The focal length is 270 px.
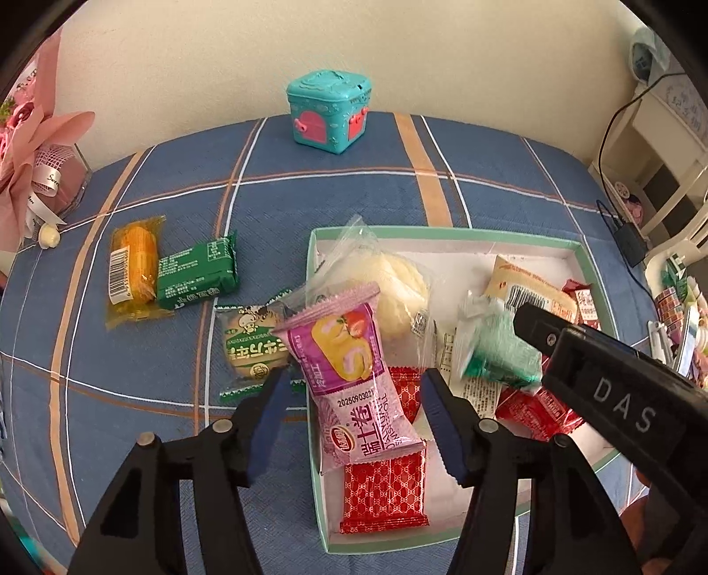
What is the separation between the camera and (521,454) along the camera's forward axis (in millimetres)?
61

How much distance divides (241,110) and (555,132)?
588 mm

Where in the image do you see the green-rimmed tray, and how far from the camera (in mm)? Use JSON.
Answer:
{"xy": [443, 232], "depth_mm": 215}

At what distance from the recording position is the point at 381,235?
0.697ft

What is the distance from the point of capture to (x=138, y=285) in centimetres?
17.8

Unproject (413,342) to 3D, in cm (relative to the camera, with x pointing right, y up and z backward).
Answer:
(3.9, -2.5, -17.0)

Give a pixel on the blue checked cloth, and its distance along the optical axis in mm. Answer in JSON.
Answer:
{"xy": [310, 186], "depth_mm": 256}

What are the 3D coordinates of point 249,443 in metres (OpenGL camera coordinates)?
(-0.031, -0.042, -0.070)

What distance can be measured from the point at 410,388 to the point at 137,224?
0.282 metres

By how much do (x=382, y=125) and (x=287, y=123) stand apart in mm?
134

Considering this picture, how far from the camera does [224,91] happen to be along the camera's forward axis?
292mm

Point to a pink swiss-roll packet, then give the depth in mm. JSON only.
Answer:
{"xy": [350, 376], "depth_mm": 132}

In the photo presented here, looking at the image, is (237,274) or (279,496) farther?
(237,274)

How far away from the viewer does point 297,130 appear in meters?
0.272

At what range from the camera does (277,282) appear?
0.706 feet

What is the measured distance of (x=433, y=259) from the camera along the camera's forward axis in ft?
0.749

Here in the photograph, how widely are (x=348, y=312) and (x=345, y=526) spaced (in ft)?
0.477

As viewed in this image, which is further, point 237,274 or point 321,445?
point 237,274

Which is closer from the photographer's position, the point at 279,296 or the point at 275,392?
the point at 275,392

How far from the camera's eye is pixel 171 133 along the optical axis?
324mm
